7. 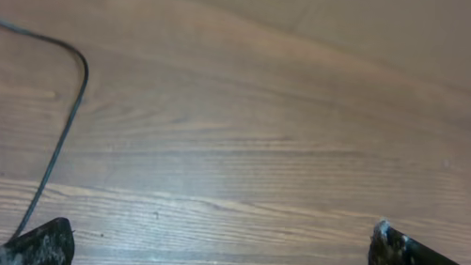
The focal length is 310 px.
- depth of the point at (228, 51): 0.556 metres.
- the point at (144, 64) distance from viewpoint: 0.472 metres.
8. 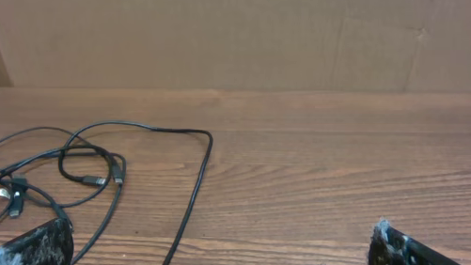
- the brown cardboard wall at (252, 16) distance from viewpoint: 0.551 metres.
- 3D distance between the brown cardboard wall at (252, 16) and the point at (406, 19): 0.276 metres.
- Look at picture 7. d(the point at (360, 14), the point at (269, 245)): 0.487 metres.
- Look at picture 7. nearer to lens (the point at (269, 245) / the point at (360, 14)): The point at (269, 245).
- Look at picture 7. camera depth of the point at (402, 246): 0.079 metres.
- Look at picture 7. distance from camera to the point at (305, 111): 0.581 metres.
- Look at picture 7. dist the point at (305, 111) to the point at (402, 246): 0.514 metres.
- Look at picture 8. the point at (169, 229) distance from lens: 0.310 metres.
